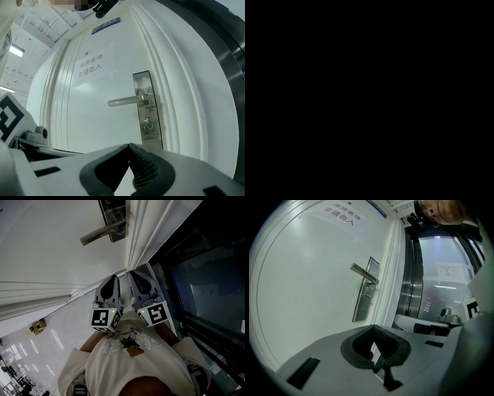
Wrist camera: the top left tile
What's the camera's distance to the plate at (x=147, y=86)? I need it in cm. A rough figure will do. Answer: About 29 cm.
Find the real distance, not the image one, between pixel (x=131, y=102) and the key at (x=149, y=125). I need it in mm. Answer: About 97 mm.
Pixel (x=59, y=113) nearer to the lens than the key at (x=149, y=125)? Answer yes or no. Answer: No.
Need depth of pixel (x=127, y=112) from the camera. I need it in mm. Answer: About 291 mm.
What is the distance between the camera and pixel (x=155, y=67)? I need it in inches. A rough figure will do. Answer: About 11 in.
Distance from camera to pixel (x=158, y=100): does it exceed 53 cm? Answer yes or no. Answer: No.
